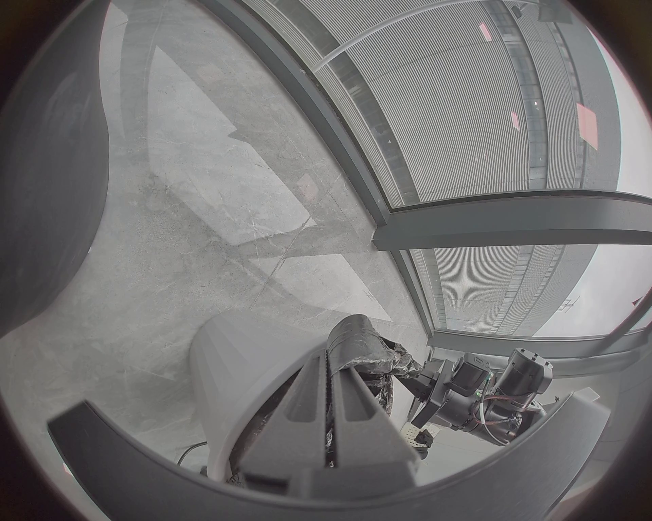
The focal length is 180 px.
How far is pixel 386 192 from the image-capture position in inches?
24.72

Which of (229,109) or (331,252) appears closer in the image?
(229,109)

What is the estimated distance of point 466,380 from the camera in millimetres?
155

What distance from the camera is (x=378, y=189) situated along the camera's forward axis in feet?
2.01

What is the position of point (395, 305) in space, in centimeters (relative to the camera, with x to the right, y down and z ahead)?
(35.2, 22.3, 84.3)

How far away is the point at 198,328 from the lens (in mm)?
248

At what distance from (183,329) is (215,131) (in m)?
0.36

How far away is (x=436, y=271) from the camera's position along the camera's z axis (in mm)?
900

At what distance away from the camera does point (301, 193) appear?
0.41 m

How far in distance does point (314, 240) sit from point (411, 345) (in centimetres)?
110.6

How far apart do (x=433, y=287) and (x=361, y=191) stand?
76.7 centimetres

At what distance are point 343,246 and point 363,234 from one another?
0.409 ft

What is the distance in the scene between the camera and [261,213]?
1.114 ft

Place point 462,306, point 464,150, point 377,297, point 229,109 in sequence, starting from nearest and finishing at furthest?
1. point 229,109
2. point 464,150
3. point 377,297
4. point 462,306

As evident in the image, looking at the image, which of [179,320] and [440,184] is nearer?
[179,320]

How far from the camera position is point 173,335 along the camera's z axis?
0.21m

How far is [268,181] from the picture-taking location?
34.6 cm

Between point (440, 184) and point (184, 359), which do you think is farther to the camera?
point (440, 184)

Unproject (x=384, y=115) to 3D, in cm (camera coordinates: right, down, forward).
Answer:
(18.2, -45.1, 43.4)

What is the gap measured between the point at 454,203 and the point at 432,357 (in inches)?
62.49

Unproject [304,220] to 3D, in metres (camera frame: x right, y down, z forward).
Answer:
(-0.052, -0.098, 0.423)

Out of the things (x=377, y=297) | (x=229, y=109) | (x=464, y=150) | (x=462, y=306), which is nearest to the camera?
(x=229, y=109)

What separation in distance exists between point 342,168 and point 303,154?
16.5 cm
